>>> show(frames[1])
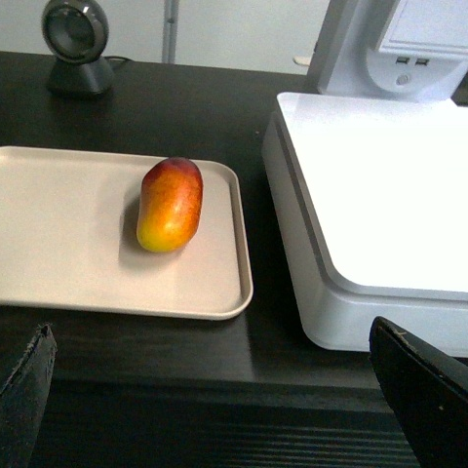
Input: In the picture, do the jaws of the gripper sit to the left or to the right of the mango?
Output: right
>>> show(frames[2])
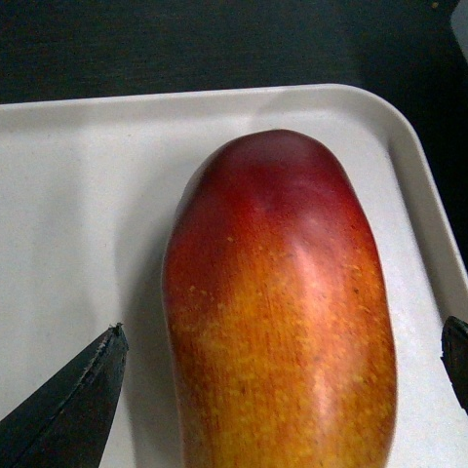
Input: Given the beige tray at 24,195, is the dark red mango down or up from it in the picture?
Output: down
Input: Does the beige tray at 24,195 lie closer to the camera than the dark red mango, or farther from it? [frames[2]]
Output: farther
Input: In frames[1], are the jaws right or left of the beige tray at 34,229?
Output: right
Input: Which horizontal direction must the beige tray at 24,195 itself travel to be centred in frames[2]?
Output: right
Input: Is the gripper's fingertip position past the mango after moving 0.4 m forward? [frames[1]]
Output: yes
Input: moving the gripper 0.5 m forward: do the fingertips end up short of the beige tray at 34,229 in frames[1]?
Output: no
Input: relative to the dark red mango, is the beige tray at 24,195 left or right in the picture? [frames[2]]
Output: left
